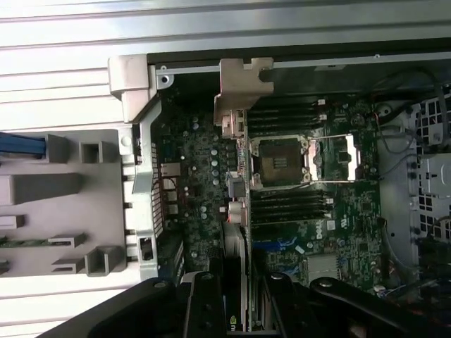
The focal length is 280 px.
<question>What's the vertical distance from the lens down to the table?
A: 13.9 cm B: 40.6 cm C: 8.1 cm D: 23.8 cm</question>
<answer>B</answer>
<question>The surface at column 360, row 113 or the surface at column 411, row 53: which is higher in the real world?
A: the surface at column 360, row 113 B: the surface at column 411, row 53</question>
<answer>B</answer>
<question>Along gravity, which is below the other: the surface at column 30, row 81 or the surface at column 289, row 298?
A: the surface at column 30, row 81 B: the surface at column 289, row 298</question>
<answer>A</answer>
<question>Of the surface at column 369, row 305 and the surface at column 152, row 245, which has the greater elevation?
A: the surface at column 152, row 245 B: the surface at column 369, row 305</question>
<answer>B</answer>
